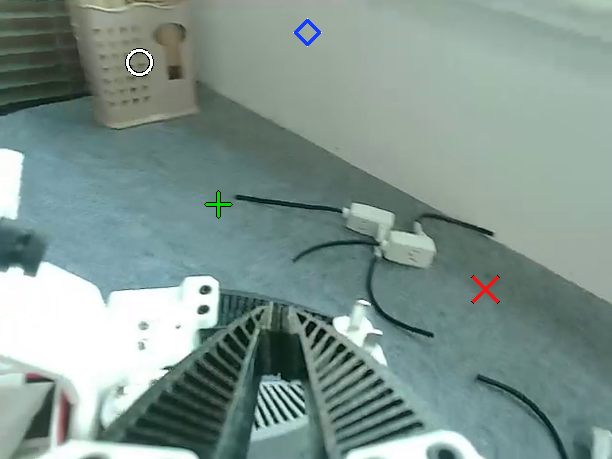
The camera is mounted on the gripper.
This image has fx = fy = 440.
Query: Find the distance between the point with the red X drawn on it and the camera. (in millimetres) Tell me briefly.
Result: Its depth is about 490mm.
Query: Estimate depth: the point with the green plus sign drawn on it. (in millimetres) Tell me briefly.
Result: It's 554mm away.
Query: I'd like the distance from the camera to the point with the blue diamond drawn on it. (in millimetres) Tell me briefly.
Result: Its depth is about 651mm.
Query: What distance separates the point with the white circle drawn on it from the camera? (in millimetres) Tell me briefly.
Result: Approximately 651mm.
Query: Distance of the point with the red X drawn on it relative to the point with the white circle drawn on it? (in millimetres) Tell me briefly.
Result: 566mm
